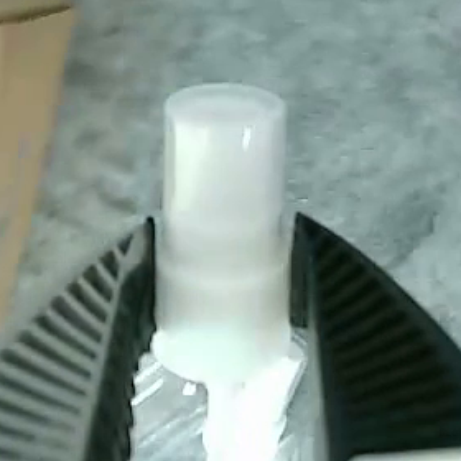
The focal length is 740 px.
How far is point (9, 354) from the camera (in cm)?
9.8
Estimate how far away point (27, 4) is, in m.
0.187
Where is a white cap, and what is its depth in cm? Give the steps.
Location: (224, 247)
Endpoints: (158, 233), (288, 233)
Apparent size = 288 - 158 = 130 px
Real size ~ 2.2 cm
Depth = focal length * real size / apparent size = 740 * 2.2 / 130 = 12.5 cm
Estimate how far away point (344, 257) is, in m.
0.121
